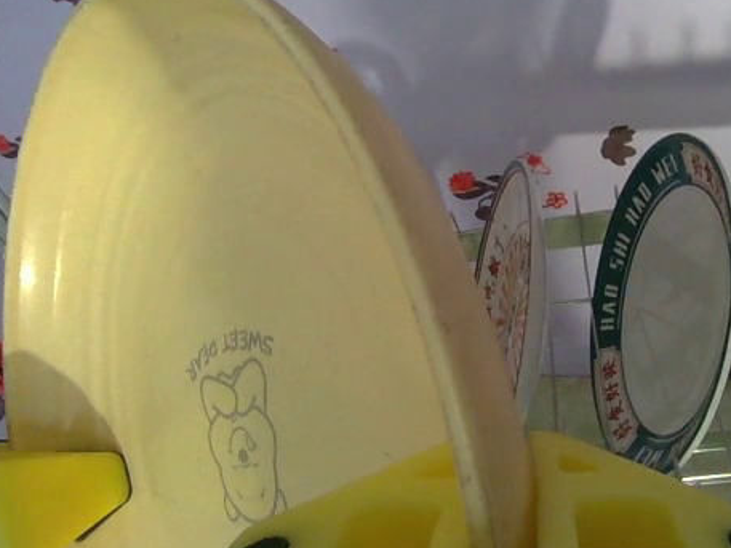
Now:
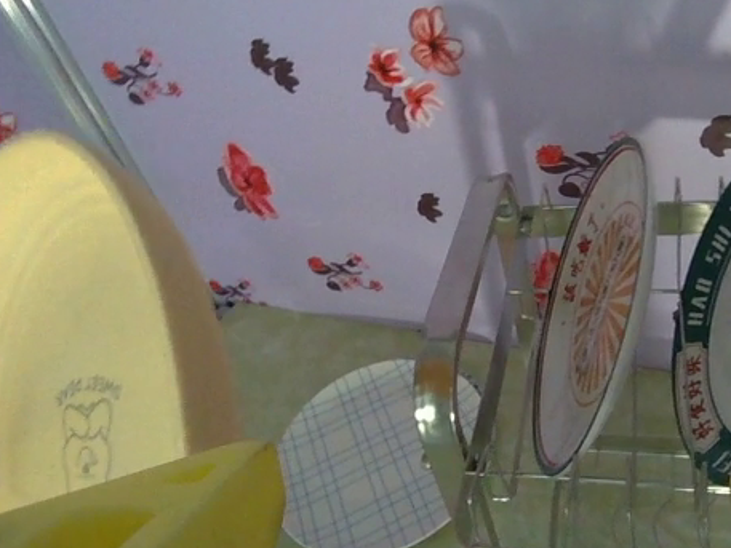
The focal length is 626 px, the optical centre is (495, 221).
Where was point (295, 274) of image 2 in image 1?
hidden
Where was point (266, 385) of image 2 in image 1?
hidden
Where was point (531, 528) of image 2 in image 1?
out of view
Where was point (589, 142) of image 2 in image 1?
[497, 166]
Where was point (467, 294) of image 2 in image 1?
hidden
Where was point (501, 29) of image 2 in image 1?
[398, 66]
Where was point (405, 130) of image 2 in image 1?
hidden
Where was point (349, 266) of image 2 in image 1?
hidden
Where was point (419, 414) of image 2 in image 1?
hidden
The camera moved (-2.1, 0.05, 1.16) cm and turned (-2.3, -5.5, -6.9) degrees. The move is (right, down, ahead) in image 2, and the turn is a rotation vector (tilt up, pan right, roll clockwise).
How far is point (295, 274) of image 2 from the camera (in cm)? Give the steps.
Match in image 1: hidden, so can't triangulate
Estimated depth ≈ 90.4 cm
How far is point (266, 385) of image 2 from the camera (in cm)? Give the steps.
Match in image 1: hidden, so can't triangulate
Estimated depth ≈ 84.2 cm
